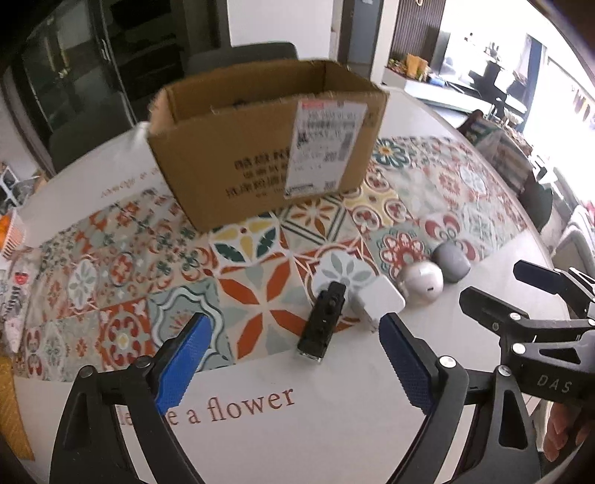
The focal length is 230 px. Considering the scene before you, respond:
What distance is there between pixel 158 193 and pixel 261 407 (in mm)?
336

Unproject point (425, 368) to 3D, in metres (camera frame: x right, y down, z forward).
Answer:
(0.049, 0.043, 0.067)

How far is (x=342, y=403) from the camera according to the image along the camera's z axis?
189 mm

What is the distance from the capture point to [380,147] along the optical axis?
0.37 metres

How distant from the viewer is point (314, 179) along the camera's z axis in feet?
0.86

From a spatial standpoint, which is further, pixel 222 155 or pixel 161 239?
pixel 161 239

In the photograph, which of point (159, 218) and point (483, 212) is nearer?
point (159, 218)

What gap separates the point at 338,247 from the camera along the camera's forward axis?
272 millimetres

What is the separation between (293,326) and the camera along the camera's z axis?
227 mm

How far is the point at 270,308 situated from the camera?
0.773 feet

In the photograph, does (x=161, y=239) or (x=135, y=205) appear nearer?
(x=161, y=239)

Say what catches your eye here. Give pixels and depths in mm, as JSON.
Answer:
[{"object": "tiled runner", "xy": [260, 261], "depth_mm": 261}, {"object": "pinkish oval case", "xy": [424, 283], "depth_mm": 218}, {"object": "open cardboard box", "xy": [260, 149], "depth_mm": 198}, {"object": "white square case", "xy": [377, 301], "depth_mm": 211}, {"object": "grey rounded case", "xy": [450, 258], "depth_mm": 235}]

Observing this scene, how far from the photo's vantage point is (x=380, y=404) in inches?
7.33

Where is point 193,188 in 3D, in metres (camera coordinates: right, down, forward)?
(-0.103, -0.065, 0.208)

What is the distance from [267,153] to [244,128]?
40 millimetres

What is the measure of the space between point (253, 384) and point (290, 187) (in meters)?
0.22

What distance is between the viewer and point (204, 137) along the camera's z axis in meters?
0.17

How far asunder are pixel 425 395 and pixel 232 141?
0.22 meters
